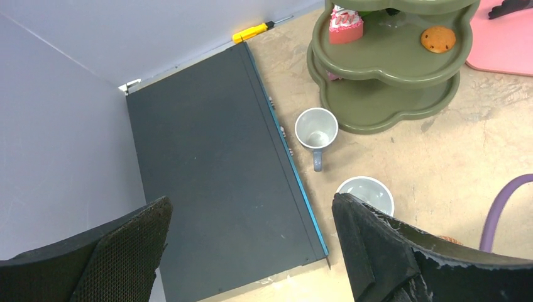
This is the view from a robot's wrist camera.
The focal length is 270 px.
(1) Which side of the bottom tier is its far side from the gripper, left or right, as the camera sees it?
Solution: right
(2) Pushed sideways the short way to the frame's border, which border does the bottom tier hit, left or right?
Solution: right
